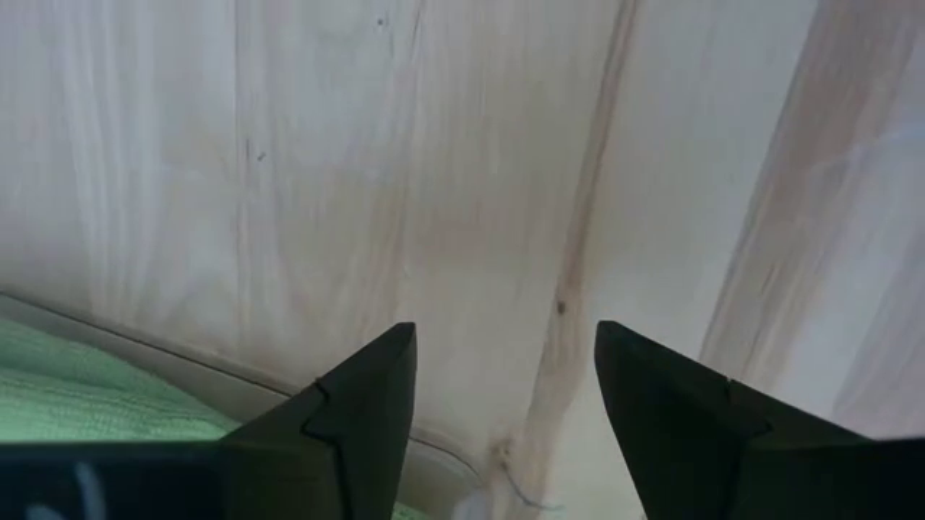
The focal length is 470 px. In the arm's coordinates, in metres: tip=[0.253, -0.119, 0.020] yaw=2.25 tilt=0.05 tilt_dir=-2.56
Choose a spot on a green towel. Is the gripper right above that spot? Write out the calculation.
Green towel: pixel (78, 396)
Spot straight below the gripper: (501, 303)
Gap right in the image ≈ -0.115 m
Gap up in the image ≈ -0.020 m
Image right, in the arm's axes = (cos(yaw), sin(yaw)) = (cos(2.25), sin(2.25)) = (-0.628, 0.778)
Image up, in the arm's axes = (-sin(yaw), cos(yaw)) = (-0.778, -0.628)
Move = gap right · image right + gap up · image up = -0.115 · (-0.628, 0.778) + (-0.020) · (-0.778, -0.628) = (0.088, -0.077) m
Goal = tip + move = (0.253, -0.119) + (0.088, -0.077) = (0.341, -0.196) m
Length of the move = √(0.088² + (-0.077)²) = 0.117 m
Lined up (within 0.02 m)? 0.117 ≥ 0.02, so no
